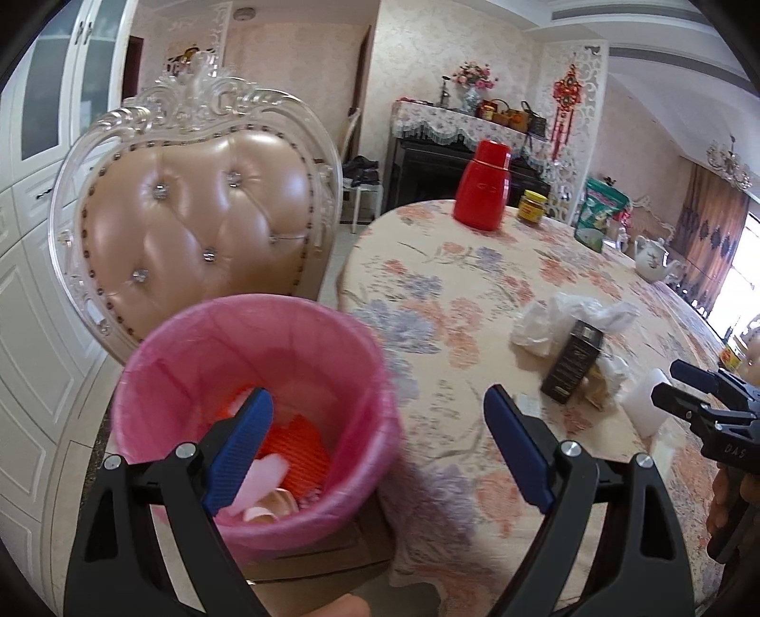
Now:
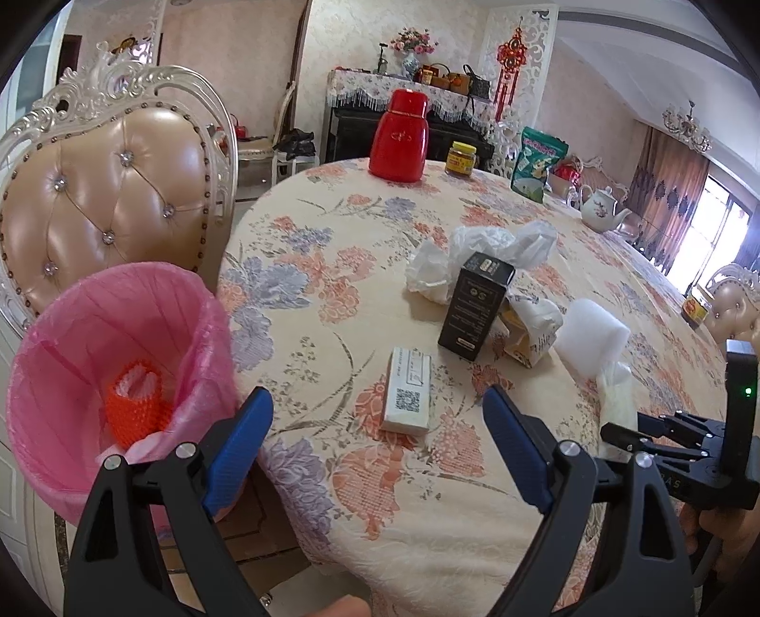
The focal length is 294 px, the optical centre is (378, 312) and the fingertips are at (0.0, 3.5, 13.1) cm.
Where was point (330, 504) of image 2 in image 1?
[476, 513]
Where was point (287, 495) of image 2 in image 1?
[439, 509]
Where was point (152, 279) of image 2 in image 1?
[291, 314]
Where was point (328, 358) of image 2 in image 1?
[463, 399]
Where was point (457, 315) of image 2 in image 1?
[560, 369]
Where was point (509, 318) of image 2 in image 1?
[592, 371]
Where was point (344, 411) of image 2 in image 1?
[481, 442]
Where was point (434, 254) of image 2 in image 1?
[540, 315]
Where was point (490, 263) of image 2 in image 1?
[588, 330]
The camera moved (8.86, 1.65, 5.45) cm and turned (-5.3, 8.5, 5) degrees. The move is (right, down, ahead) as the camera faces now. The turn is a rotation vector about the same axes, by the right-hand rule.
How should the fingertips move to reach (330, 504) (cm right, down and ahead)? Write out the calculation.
Same point in image 1: (476, 513)
Lens distortion: too large to triangulate
Depth by eye ≈ 14.7 cm
Right of the camera ≈ -2.9 cm
Down from the camera ≈ 11.5 cm
From the fingertips = (right, down, depth) − fingertips = (-2.9, 11.5, 14.7) − (0.0, 3.5, 13.1) = (-2.9, 8.0, 1.6) cm
Between the fingers? no
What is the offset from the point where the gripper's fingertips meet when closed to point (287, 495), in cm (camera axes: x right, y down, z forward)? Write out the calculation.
Same point in image 1: (439, 509)
Lens distortion: too large to triangulate
Depth by eye ≈ 15.1 cm
Right of the camera ≈ -5.7 cm
Down from the camera ≈ 11.5 cm
From the fingertips = (right, down, depth) − fingertips = (-5.7, 11.5, 15.1) − (0.0, 3.5, 13.1) = (-5.7, 8.0, 2.0) cm
Between the fingers? no
